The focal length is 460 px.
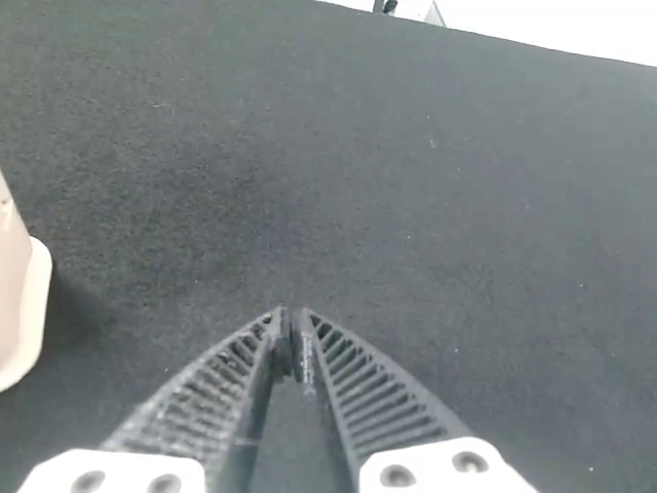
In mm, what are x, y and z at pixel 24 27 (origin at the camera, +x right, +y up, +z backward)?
(-200, 143, -312)

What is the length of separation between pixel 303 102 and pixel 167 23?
120mm

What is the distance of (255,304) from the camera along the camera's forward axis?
23.0 centimetres

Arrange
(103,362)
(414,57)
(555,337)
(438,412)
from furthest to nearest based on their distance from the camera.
(414,57)
(555,337)
(103,362)
(438,412)

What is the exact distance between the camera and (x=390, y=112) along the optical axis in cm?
33.8

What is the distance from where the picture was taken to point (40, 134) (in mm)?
265

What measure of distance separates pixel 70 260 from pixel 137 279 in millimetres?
33

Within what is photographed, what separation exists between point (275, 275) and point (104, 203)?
98 mm

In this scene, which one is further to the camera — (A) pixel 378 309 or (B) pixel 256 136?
(B) pixel 256 136

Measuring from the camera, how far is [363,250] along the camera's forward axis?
10.33 inches

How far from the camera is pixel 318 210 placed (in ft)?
0.893

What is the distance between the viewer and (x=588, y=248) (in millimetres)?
299

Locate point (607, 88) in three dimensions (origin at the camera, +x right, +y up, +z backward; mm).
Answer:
(260, 139, -427)

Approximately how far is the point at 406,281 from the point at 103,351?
0.152m

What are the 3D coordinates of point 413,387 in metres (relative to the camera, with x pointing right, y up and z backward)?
(0.019, -0.030, -0.097)

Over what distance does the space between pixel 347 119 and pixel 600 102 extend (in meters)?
0.243

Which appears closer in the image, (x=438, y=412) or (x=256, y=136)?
(x=438, y=412)

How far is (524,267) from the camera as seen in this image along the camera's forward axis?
0.278 m

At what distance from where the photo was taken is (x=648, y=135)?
39.3 cm

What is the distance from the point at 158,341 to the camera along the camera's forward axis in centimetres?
21.0

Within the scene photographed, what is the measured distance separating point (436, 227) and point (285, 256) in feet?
0.315

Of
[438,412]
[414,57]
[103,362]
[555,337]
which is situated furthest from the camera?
[414,57]

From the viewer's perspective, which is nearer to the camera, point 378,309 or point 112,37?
point 378,309
